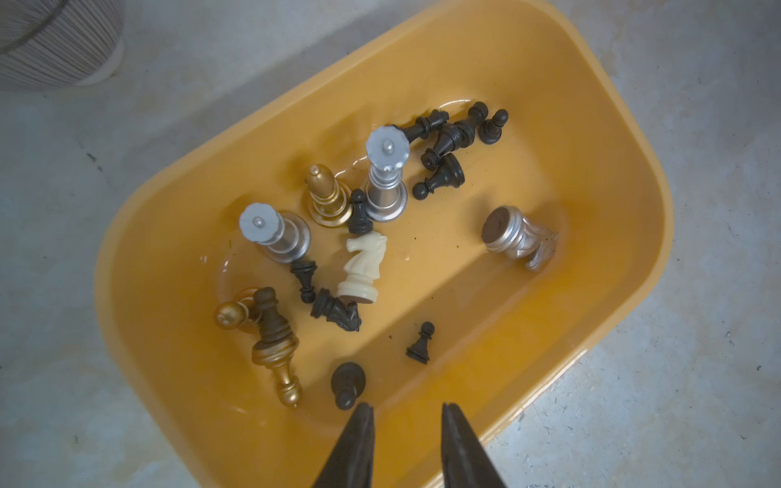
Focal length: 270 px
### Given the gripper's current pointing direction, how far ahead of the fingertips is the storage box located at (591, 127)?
Roughly 0.098 metres.

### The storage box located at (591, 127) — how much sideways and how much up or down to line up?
Roughly 0.104 metres to the right and 0.079 metres up.

